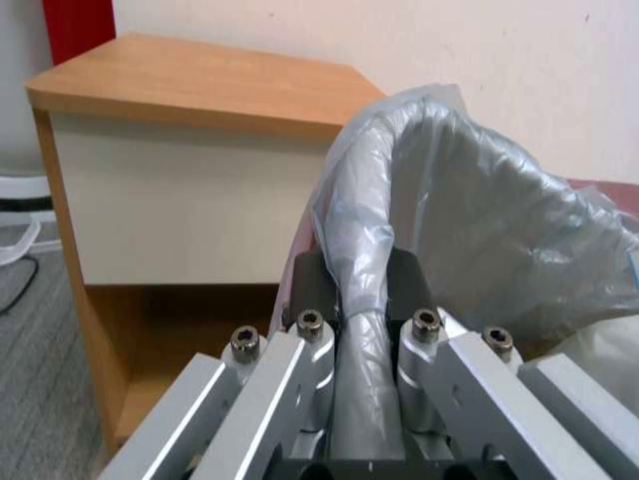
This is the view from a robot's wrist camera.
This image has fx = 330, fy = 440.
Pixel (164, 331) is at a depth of 24.0 in.
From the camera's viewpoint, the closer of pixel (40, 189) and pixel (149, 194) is pixel (149, 194).
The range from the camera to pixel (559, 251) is 6.2 in.
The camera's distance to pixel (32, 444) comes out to 20.0 in.
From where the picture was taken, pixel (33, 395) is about 22.1 in away.
